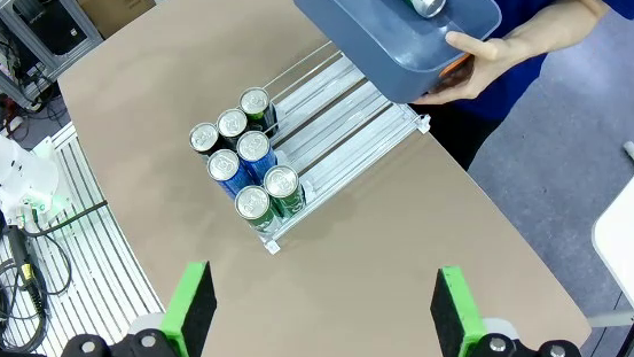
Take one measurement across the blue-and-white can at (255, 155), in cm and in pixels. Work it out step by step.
Real size ≈ 4.8 cm
Edge pixels: (244, 163), (270, 147)
Size in the image = √((270 - 244)² + (163 - 147)²) = 31 px
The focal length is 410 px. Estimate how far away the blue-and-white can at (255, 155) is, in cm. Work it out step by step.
Depth = focal length × real size / size in the image = 410 × 4.8 / 31 = 63.5 cm
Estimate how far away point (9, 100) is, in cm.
192.6
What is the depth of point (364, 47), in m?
0.512
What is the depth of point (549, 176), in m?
1.648
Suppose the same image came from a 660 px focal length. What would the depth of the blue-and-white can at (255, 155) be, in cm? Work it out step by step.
Depth = focal length × real size / size in the image = 660 × 4.8 / 31 = 102.2 cm
